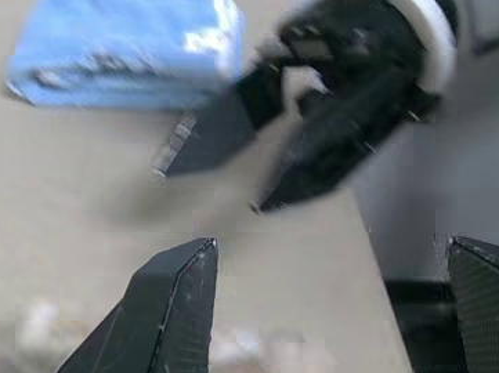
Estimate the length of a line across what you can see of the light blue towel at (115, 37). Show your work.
Actual span ≈ 14.8 cm
Endpoints: (22, 35), (242, 42)
Span in the image = √((242 − 22)² + (42 − 35)²) = 220 px
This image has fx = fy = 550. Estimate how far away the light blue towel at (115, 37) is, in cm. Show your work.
Distance = focal length × actual span / span in the image = 550 × 14.8 / 220 = 37.0 cm
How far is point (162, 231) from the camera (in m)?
0.284
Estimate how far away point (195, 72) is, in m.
0.382
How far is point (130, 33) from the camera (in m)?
0.364
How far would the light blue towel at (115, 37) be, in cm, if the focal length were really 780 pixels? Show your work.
Distance = focal length × actual span / span in the image = 780 × 14.8 / 220 = 52.5 cm
